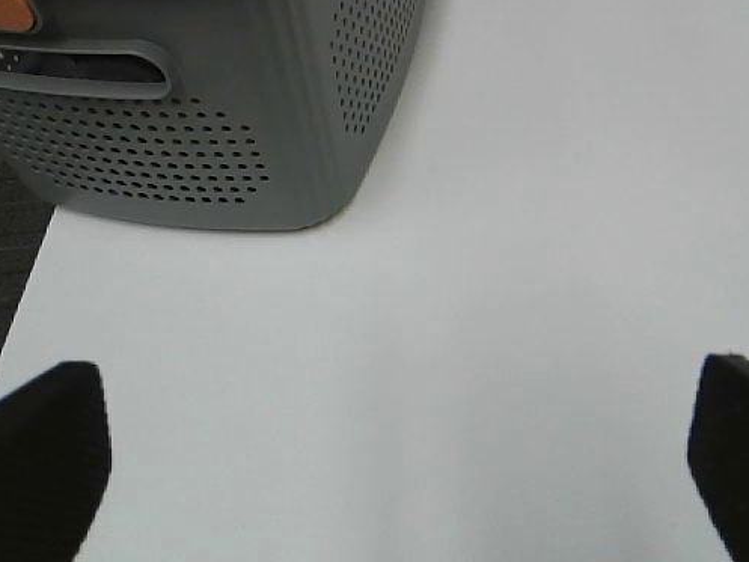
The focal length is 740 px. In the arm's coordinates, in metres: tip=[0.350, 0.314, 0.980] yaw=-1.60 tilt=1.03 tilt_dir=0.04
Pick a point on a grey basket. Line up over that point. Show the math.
Grey basket: pixel (193, 113)
Spot straight below the gripper: below the picture
Error right in the picture ≈ -0.122 m
Error up in the picture ≈ 0.234 m
Picture right, in the arm's axes = (cos(yaw), sin(yaw)) = (cos(-1.60), sin(-1.60)) = (-0.029, -1.000)
Picture up, in the arm's axes = (-sin(yaw), cos(yaw)) = (1.000, -0.029)
Move = error right × picture right + error up × picture up = -0.122 × (-0.029, -1.000) + 0.234 × (1.000, -0.029) = (0.238, 0.115) m
Goal = tip + move = (0.350, 0.314) + (0.238, 0.115) = (0.588, 0.429) m
Distance to move = √(0.238² + 0.115²) = 0.264 m
Lined up before the move (within 0.02 m)? 0.264 ≥ 0.02, so no
